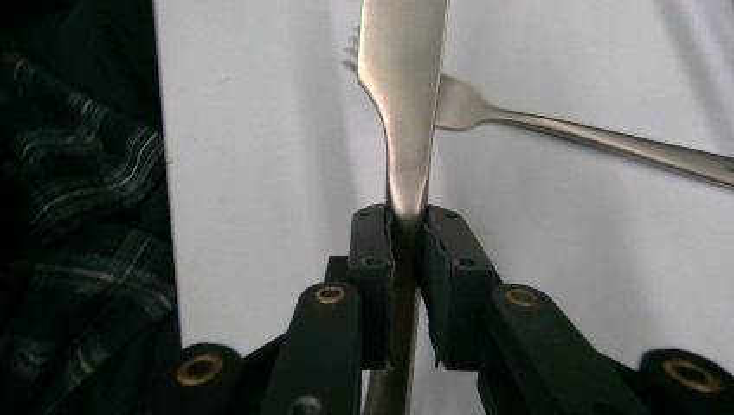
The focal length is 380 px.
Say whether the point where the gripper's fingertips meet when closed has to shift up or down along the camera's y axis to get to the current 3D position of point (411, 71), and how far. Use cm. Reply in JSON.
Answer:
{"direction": "up", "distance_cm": 3.9}

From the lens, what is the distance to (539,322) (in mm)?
62

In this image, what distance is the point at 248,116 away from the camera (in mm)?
169

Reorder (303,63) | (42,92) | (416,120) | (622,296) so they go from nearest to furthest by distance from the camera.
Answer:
(416,120) < (622,296) < (303,63) < (42,92)

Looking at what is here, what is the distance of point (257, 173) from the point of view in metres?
0.16

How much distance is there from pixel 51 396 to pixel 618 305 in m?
0.28

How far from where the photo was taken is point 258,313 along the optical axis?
0.489 ft

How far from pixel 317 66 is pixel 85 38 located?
188mm

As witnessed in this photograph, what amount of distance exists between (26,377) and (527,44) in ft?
0.99

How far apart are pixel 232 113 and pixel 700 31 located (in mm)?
210

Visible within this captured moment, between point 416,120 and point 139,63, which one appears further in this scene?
point 139,63

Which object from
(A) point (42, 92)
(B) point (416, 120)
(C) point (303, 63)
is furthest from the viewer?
(A) point (42, 92)

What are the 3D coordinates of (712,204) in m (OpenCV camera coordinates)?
(0.136, -0.001, 0.147)

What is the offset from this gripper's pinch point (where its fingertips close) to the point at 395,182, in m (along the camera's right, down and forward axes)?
(-0.001, -0.013, -0.016)

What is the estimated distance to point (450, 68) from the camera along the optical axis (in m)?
0.17

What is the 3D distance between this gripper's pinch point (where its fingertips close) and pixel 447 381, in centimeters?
6.6

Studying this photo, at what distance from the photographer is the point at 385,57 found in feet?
0.29

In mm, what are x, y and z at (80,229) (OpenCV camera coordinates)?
(-169, 13, 220)

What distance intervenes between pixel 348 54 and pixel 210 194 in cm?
8.8

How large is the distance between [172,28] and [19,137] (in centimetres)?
13.5

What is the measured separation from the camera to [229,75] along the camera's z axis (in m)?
0.17

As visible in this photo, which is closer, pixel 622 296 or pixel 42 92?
pixel 622 296

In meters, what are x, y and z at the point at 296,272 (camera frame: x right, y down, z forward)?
(-0.028, 0.026, 0.152)

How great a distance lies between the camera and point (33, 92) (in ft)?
0.80

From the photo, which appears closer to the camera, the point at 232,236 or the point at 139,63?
the point at 232,236

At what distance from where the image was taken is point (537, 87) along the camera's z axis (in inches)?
6.45

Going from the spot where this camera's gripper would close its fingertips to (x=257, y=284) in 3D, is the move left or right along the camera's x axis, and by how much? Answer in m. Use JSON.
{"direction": "left", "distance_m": 0.053}
